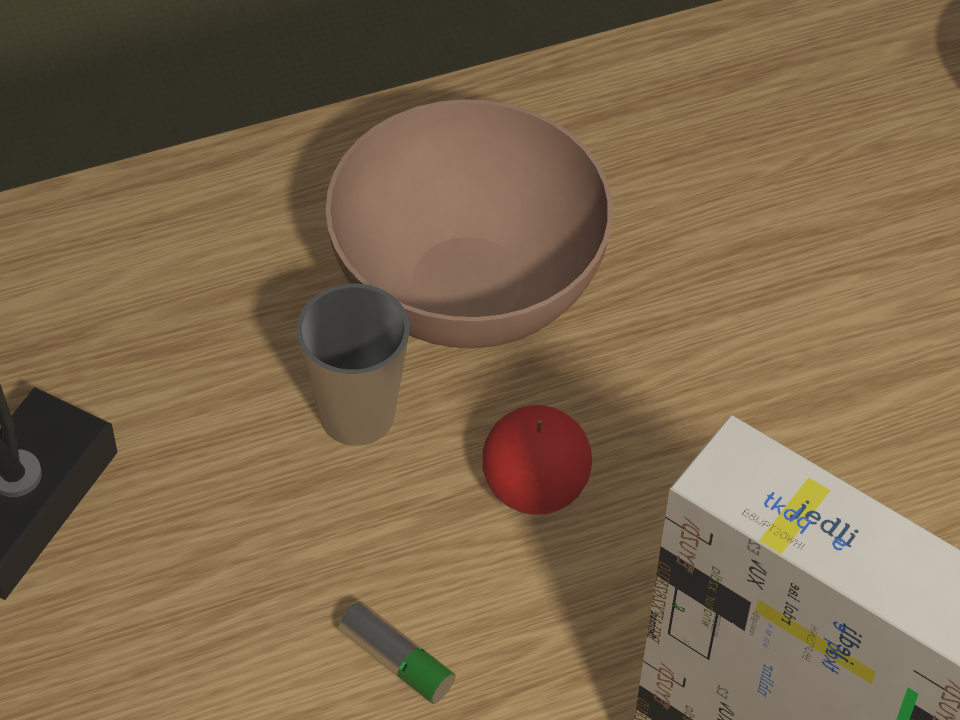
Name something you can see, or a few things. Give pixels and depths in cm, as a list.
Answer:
- battery (397, 652): 128.5 cm
- bowl (471, 219): 148.4 cm

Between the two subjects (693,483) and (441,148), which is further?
(441,148)

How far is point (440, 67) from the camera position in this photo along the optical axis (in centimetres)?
276.2

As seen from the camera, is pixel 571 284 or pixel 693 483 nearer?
pixel 693 483

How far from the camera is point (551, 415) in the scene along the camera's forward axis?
133.6 centimetres

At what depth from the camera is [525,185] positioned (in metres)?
1.47

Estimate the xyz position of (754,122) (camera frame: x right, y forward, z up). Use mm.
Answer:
(184, 1547, 159)

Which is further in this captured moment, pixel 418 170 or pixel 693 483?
pixel 418 170

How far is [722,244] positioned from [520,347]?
0.509 ft

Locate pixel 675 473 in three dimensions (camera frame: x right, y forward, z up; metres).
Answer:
(0.117, 1.382, -0.068)

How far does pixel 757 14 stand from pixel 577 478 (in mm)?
436

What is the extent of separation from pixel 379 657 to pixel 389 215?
12.30 inches

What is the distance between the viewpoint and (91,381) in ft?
4.64

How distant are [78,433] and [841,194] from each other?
520mm

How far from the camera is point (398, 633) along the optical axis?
129.3 cm

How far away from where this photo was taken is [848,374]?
142.6 cm

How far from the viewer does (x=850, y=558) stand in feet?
3.35

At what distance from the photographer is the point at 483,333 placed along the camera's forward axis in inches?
53.67
